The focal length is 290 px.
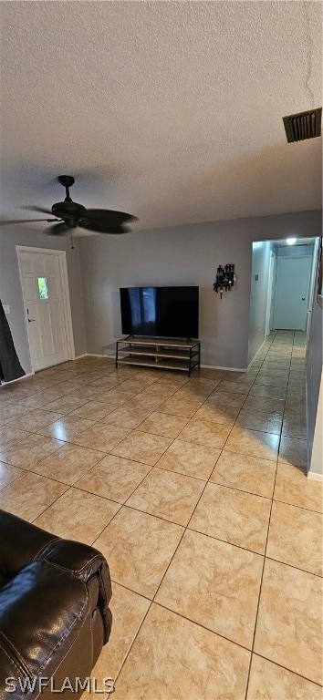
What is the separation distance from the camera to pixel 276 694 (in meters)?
1.04

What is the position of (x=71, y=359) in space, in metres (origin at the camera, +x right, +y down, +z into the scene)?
(-1.71, 0.18, 5.60)

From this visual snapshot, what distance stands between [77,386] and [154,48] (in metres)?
3.61

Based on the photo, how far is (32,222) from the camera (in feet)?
13.2

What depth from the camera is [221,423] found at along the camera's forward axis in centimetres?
293

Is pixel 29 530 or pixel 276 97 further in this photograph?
pixel 276 97

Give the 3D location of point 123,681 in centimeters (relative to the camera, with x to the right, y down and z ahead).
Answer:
(-14, 123, 109)

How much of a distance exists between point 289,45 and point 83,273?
4.80 meters

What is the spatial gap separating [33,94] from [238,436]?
272cm

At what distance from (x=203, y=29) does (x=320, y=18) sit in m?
0.41

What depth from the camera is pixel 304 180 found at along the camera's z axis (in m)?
2.60

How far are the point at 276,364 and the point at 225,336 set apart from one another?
3.68 ft

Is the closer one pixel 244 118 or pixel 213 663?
pixel 213 663

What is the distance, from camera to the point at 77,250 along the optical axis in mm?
5406

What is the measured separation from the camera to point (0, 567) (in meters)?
0.96

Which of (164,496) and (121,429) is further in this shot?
(121,429)

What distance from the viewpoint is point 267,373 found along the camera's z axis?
4.46 meters

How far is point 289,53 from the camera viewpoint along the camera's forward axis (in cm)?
118

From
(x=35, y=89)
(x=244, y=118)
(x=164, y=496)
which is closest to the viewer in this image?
(x=35, y=89)

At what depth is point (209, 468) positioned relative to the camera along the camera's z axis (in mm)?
2242

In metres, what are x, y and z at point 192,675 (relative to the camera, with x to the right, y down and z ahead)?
(0.11, 1.22, 1.10)

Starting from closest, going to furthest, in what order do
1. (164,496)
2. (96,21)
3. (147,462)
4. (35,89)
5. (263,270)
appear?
(96,21) < (35,89) < (164,496) < (147,462) < (263,270)

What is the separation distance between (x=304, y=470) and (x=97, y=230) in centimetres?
266
